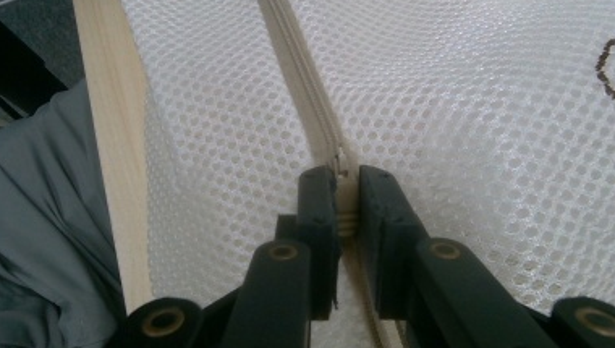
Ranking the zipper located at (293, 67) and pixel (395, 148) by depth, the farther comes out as the zipper located at (293, 67).
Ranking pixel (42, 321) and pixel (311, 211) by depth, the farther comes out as pixel (42, 321).
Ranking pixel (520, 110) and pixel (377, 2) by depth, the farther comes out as pixel (377, 2).
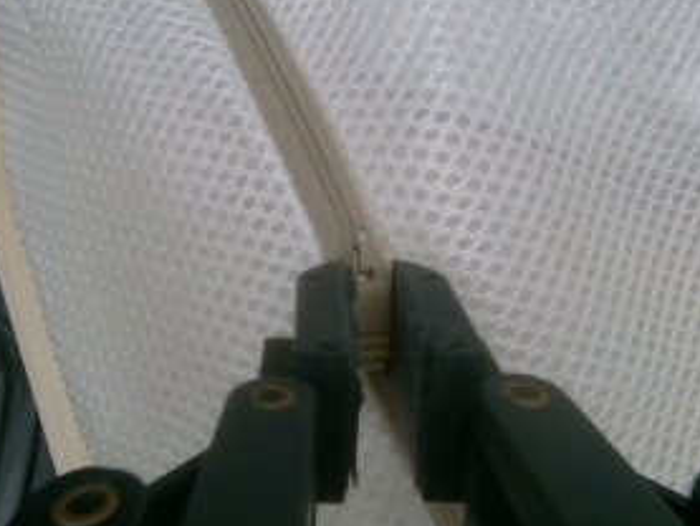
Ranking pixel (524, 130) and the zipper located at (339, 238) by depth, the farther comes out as pixel (524, 130).
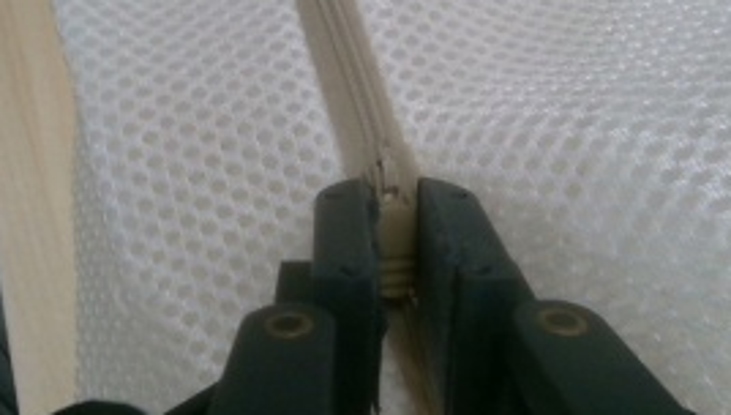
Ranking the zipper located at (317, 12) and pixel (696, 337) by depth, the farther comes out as the zipper located at (317, 12).
